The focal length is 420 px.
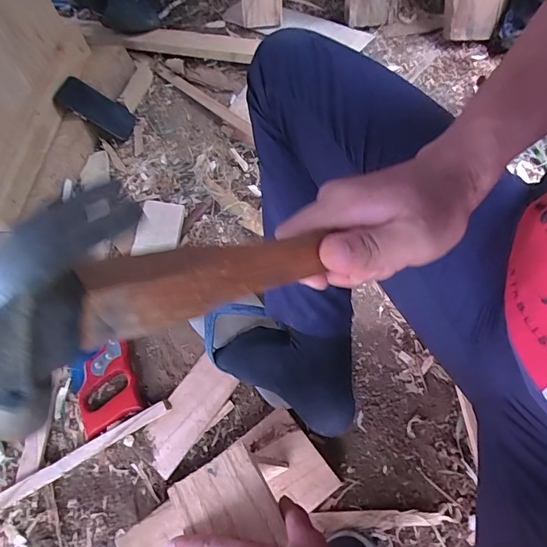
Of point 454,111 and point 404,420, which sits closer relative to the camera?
point 404,420

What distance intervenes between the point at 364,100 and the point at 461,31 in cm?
69.6

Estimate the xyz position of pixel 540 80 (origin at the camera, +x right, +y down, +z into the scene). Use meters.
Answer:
(0.168, -0.122, 0.268)

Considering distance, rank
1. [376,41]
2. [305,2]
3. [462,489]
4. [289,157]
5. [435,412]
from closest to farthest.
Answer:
[289,157] < [462,489] < [435,412] < [376,41] < [305,2]

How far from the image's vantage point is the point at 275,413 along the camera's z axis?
0.56 metres

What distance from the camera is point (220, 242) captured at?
2.498ft

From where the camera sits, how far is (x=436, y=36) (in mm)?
969

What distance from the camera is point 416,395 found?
591 millimetres

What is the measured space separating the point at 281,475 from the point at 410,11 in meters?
1.04

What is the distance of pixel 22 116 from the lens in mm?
769

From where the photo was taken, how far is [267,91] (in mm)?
444

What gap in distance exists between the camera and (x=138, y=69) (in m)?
0.94

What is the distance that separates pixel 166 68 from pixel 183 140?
22.7 centimetres

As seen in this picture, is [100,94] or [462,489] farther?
[100,94]

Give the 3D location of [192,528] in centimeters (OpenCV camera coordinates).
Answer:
(-6.4, 20.1, 33.4)

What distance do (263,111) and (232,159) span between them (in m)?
0.38

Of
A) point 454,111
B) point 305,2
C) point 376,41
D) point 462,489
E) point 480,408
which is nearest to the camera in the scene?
point 480,408

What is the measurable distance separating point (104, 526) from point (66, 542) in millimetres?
50

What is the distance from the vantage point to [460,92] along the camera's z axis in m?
0.87

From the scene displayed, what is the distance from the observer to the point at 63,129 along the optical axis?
81.6 cm

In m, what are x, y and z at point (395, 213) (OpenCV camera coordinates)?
(0.065, -0.032, 0.226)

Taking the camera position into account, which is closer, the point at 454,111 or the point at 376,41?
the point at 454,111

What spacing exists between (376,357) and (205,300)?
0.50 m
